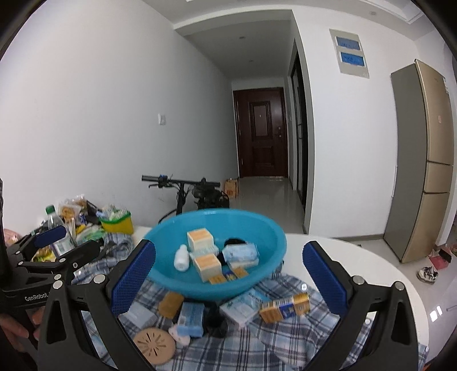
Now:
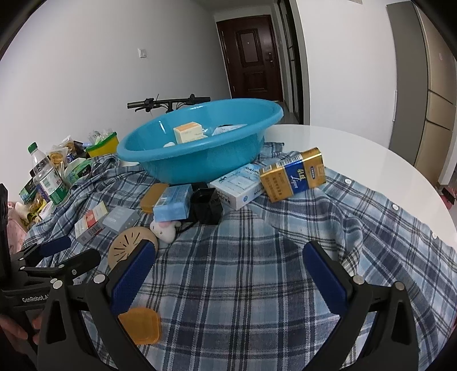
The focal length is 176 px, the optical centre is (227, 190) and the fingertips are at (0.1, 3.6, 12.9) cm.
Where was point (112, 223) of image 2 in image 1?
[134, 319]
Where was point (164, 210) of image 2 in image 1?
[185, 329]
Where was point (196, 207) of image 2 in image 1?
[209, 328]
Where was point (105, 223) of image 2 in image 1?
[128, 318]
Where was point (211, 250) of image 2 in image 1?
[218, 357]
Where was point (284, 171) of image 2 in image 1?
[278, 309]
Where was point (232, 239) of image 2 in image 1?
[233, 350]
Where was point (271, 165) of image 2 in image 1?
[269, 303]
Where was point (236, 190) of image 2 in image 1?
[240, 318]
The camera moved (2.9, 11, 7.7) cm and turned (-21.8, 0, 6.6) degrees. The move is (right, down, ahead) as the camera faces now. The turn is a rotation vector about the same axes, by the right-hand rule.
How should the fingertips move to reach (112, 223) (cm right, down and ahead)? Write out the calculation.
Same point in image 1: (134, 319)
Lens distortion: too large to triangulate
Estimated depth ≈ 24.1 cm
Right of the camera ≈ -19.0 cm
Down from the camera ≈ 5.3 cm
Offset = (right, down, depth) − fingertips = (-19.0, 5.3, 24.1) − (0.1, 3.6, 12.9) = (-19.1, 1.7, 11.2) cm
Would the fingertips close on that exact spot? no
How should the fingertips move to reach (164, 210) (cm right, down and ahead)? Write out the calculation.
Same point in image 1: (185, 329)
Lens distortion: too large to triangulate
Estimated depth ≈ 20.0 cm
Right of the camera ≈ -7.6 cm
Down from the camera ≈ 2.3 cm
Offset = (right, down, depth) − fingertips = (-7.6, 2.3, 20.0) − (0.1, 3.6, 12.9) = (-7.7, -1.3, 7.1) cm
Would the fingertips close on that exact spot? no
